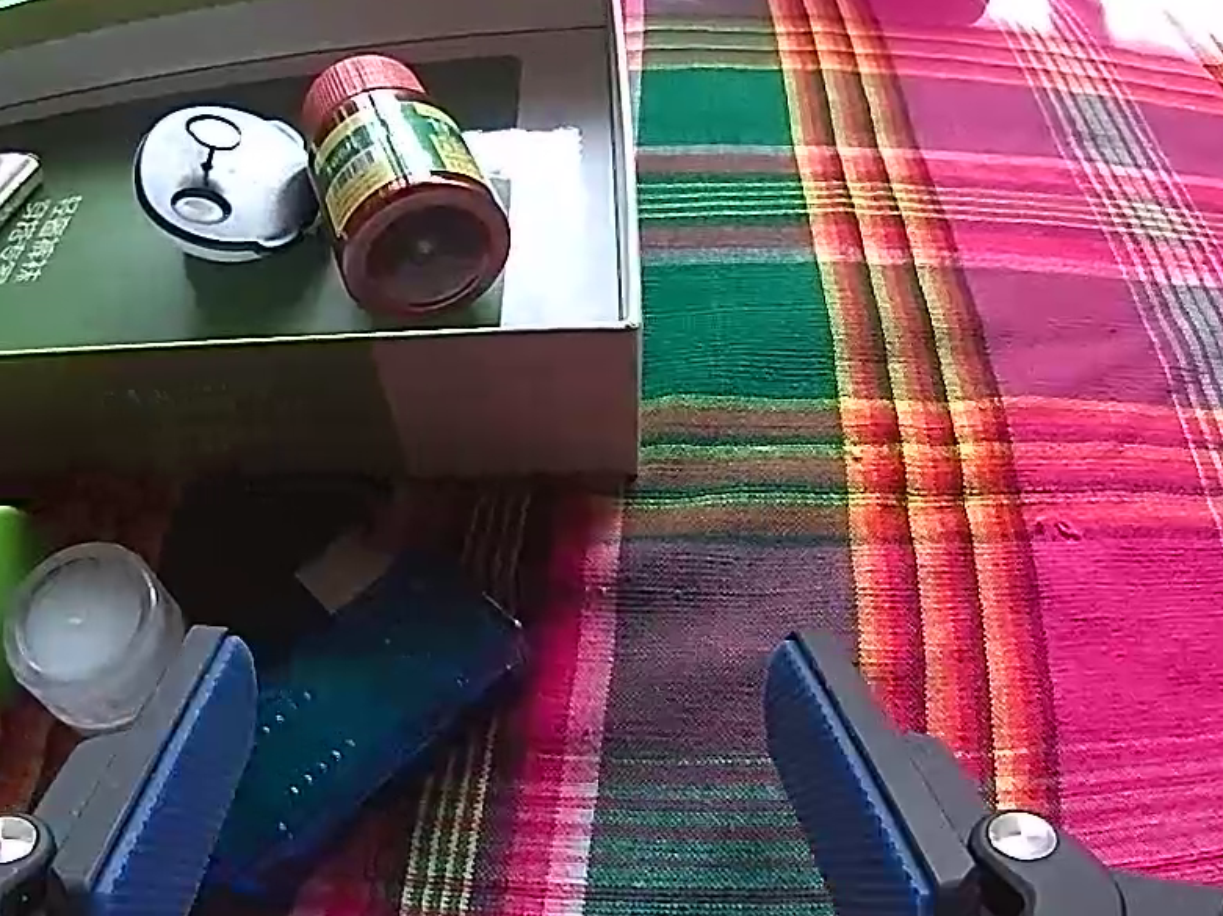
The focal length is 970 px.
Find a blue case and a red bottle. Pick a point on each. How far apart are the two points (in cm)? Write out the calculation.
Blue case: at (376, 710), depth ≈ 12.3 cm
Red bottle: at (409, 179), depth ≈ 16.2 cm
Offset in the image plane ≈ 7.9 cm
Depth offset = 16.2 − 12.3 = 3.9 cm
Straight-line distance = √(offset in the image plane² + depth offset²) = √(7.9² + 3.9²) = 8.8 cm
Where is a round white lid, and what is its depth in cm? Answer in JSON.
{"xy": [220, 179], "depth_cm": 19.6}
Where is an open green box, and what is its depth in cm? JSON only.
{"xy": [133, 401], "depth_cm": 14.8}
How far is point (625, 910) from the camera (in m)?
0.114
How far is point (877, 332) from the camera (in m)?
0.171
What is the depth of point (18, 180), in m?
0.227
